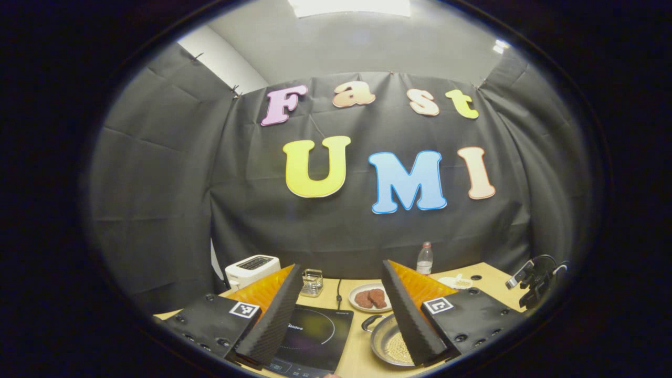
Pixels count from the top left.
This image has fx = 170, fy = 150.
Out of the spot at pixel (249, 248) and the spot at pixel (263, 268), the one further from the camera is the spot at pixel (249, 248).
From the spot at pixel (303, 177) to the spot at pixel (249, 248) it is 55 cm.
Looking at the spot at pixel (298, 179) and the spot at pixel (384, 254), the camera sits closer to the spot at pixel (384, 254).
